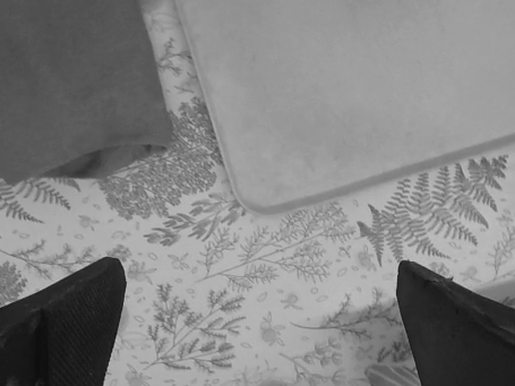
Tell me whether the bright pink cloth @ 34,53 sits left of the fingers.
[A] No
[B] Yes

B

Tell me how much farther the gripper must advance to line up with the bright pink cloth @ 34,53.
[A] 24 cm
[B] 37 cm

A

